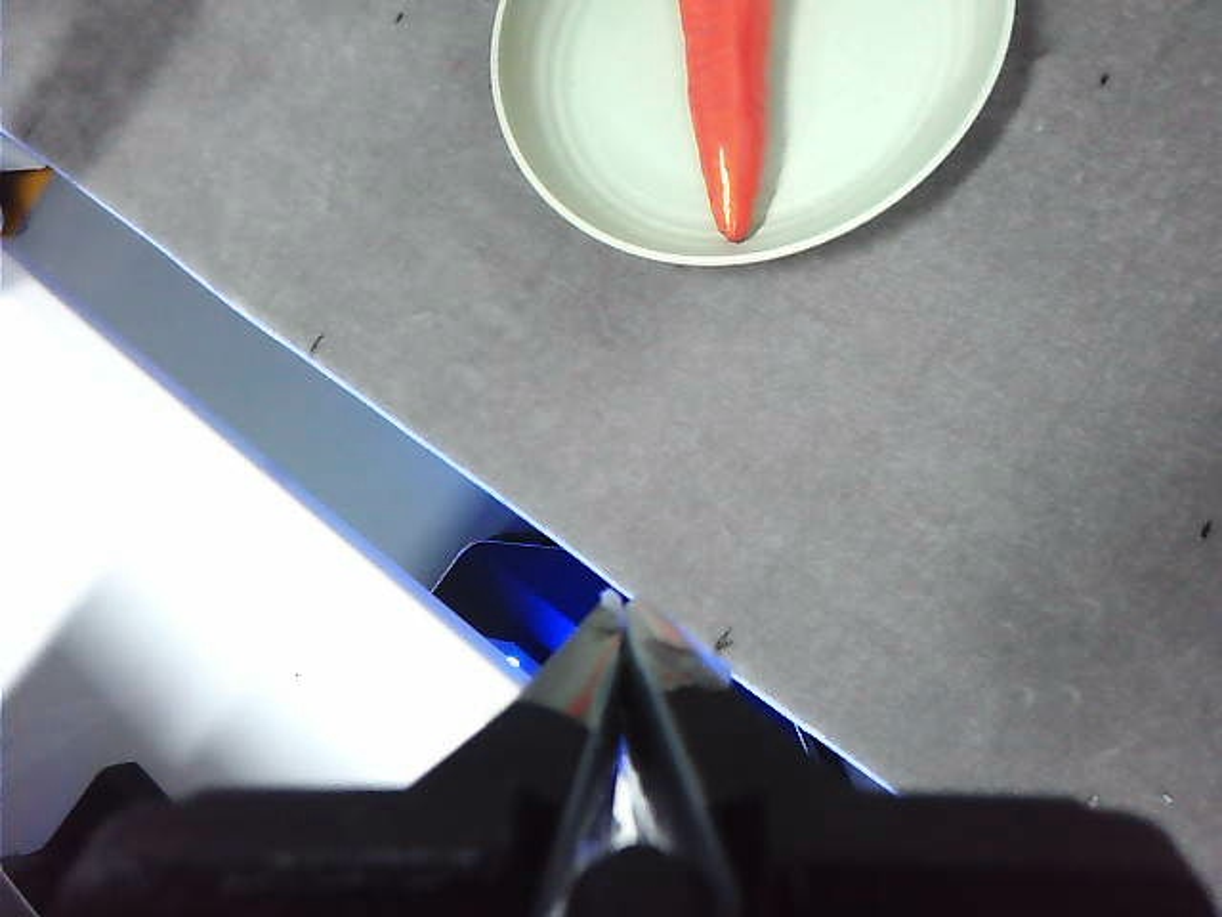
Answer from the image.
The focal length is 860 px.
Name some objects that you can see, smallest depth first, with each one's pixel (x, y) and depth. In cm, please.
- orange object: [726, 41]; 32.0 cm
- light green plate: [869, 98]; 33.2 cm

